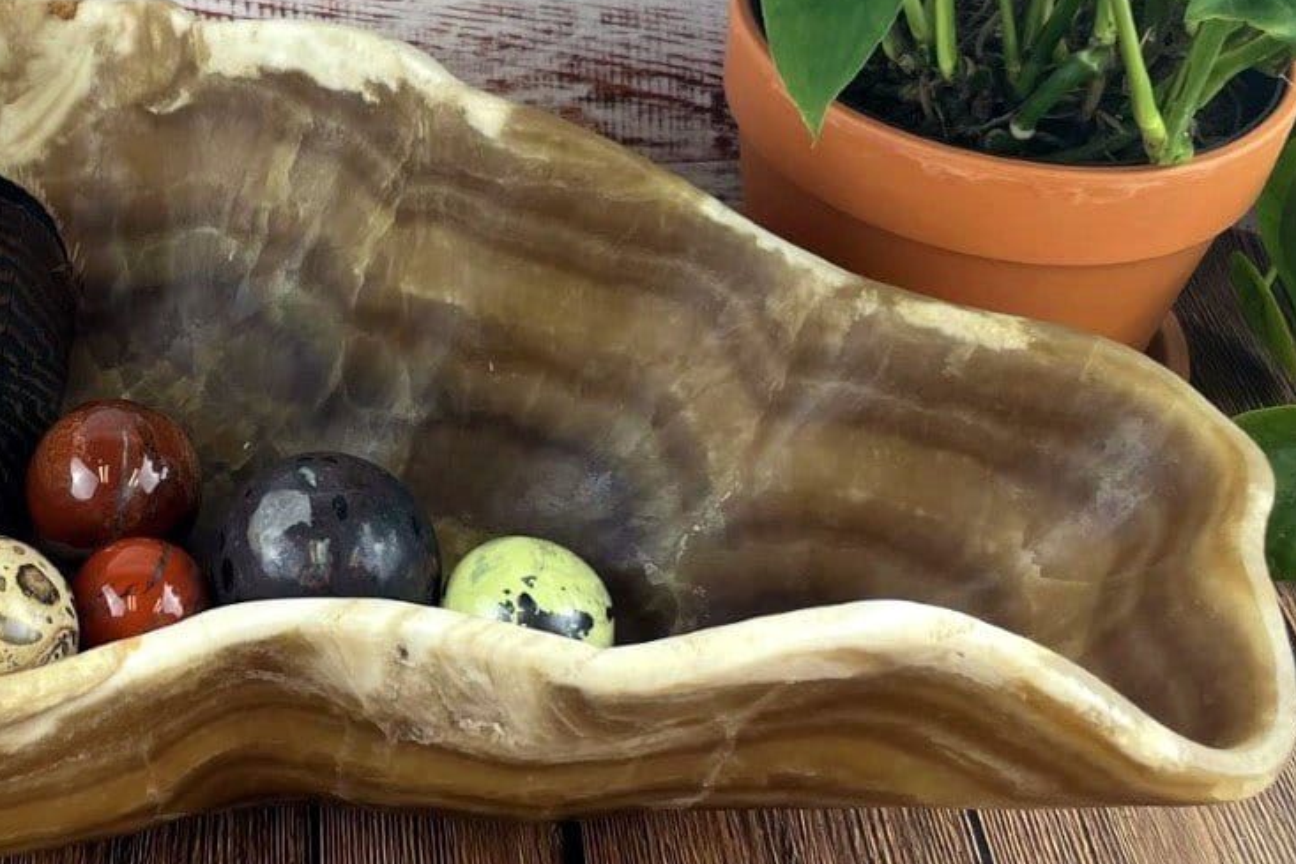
Q1. Jaw opening for the small red jasper sphere at [114, 477]?
A1. around 1.8 in

Q2. What distance separates the black stone sphere at [326, 536] from the camera?
A2. around 30.1 in

Q3. Actual length of the black stone sphere at [326, 536], please.
A3. around 2.2 in

